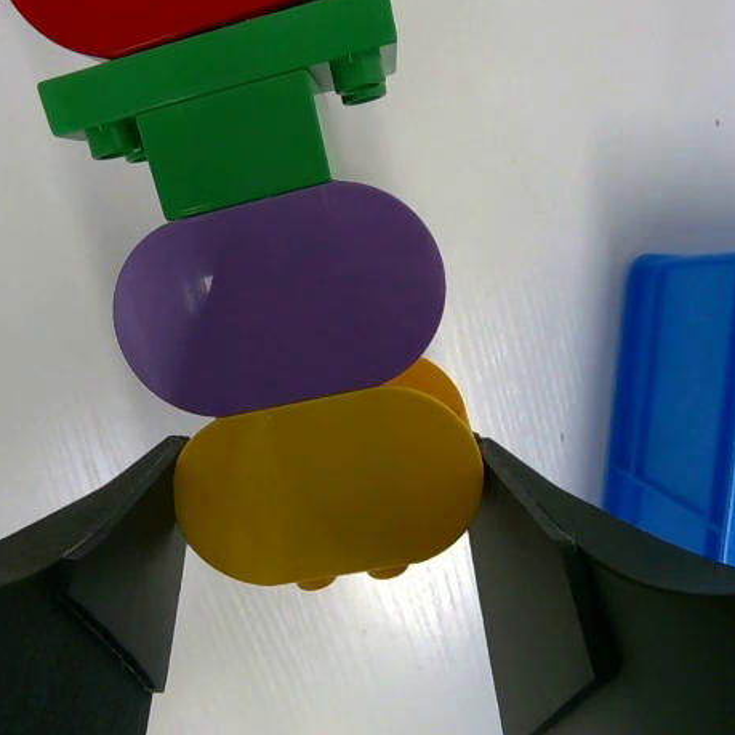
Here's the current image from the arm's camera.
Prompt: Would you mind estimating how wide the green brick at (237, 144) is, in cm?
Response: 1.8 cm

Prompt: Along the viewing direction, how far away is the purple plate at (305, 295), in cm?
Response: Roughly 11.3 cm from the viewpoint.

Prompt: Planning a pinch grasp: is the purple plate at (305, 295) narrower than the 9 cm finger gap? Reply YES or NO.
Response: YES

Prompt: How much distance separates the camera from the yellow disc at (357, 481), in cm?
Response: About 12.1 cm from the camera.

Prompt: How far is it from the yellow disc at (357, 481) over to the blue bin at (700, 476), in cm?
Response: The distance is about 13.0 cm.

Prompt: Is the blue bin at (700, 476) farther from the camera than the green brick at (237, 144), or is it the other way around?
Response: The blue bin is the more distant one.

